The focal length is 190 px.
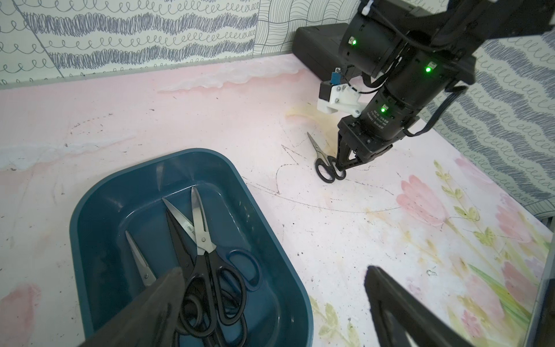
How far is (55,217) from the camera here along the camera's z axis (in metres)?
0.233

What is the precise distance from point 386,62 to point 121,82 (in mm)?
443

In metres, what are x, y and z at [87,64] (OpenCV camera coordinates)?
(-0.353, -0.184, 0.366)

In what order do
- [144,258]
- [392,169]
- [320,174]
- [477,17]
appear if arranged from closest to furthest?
[477,17] < [144,258] < [320,174] < [392,169]

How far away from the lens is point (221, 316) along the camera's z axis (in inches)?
7.69

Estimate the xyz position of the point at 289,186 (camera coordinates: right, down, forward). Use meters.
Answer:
(0.026, 0.027, 0.331)

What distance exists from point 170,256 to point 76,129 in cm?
24.2

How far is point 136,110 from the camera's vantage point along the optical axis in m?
0.341

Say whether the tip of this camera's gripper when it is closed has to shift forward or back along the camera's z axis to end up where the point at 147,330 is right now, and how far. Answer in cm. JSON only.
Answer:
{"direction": "back", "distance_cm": 2.4}

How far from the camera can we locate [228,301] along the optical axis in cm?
22.0

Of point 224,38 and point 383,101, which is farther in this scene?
point 224,38

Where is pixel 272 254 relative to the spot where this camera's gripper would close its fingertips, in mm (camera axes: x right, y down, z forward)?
(-2, 42, 128)

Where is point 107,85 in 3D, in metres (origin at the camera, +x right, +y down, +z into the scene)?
(-0.304, -0.143, 0.354)

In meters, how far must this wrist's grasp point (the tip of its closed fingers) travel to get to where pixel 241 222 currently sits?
0.183

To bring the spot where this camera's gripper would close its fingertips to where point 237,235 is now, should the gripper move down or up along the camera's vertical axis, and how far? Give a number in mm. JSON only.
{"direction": "down", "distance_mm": 35}

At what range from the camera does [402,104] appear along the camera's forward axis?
24.5cm

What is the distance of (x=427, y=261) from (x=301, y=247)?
0.710ft

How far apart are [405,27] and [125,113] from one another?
1.372ft

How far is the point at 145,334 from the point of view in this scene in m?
0.071

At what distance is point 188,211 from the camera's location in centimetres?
27.0

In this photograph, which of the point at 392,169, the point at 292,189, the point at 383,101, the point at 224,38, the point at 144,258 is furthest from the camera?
the point at 224,38

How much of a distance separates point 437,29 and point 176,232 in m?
0.362

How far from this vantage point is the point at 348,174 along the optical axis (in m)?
0.376

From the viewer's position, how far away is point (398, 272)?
0.296m

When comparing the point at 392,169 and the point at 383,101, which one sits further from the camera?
the point at 392,169

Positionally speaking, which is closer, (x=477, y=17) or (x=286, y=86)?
(x=477, y=17)

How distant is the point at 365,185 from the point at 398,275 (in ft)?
0.473
